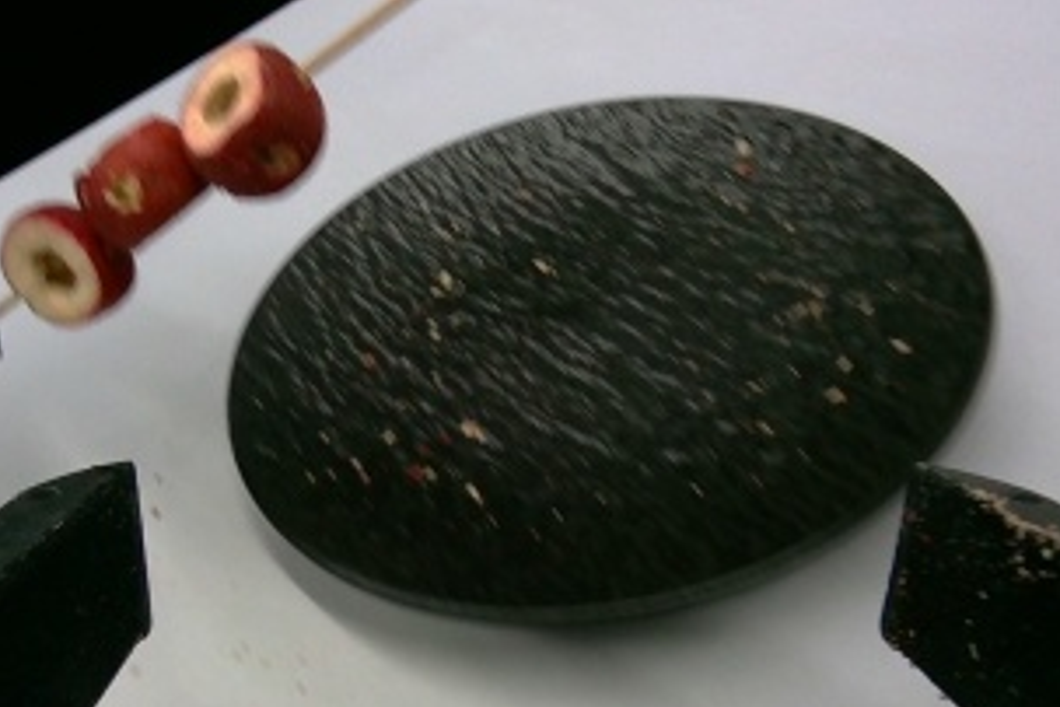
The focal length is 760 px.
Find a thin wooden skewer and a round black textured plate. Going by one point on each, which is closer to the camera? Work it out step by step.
Thin wooden skewer: pixel (334, 54), depth ≈ 44.8 cm
Round black textured plate: pixel (610, 351), depth ≈ 21.7 cm
Compare the depths: 21.7 < 44.8
Closer to the camera: round black textured plate
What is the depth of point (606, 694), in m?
0.17
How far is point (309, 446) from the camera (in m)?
0.22
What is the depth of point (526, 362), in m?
0.23
